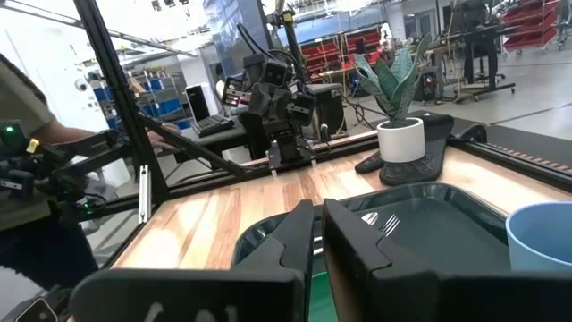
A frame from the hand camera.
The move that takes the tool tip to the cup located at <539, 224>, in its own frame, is 20.9 centimeters to the right, 8.3 centimeters down and 12.2 centimeters forward.
